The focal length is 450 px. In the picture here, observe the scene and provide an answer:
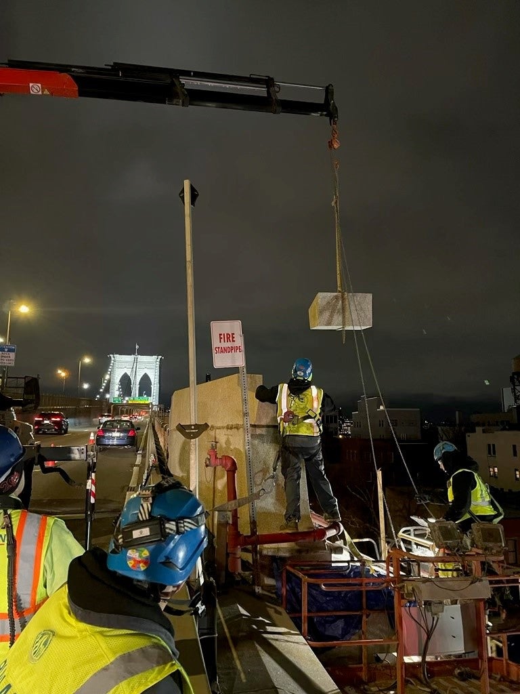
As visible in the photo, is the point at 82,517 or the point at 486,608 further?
the point at 82,517

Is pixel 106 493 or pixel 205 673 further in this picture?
pixel 106 493

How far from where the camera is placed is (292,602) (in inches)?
239

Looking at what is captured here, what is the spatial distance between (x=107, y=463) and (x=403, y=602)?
522 inches

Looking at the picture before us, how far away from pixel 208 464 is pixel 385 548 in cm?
463

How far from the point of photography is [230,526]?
19.7 ft

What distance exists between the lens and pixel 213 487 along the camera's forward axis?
8.02 meters

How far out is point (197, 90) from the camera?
10.4 m

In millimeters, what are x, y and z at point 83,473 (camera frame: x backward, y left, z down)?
(-13602, 5279, 3779)

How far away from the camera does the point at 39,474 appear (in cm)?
1344

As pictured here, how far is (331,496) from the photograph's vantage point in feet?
23.0

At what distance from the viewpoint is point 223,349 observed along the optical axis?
577cm

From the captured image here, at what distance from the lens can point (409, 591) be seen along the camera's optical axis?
529 centimetres

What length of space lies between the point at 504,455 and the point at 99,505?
4123 centimetres

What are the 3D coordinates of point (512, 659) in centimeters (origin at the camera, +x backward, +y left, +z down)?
(-870, -484, 598)

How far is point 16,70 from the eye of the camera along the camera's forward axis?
9.43m

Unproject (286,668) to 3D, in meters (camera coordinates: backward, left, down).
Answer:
(-4.35, -0.25, 3.07)

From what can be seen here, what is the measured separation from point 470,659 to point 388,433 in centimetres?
7328

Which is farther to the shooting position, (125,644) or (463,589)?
(463,589)

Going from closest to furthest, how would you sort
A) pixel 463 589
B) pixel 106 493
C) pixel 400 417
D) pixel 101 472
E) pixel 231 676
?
1. pixel 231 676
2. pixel 463 589
3. pixel 106 493
4. pixel 101 472
5. pixel 400 417

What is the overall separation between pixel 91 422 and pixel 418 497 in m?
48.5

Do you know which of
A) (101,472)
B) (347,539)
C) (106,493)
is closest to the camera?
(347,539)

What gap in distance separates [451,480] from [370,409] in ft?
242
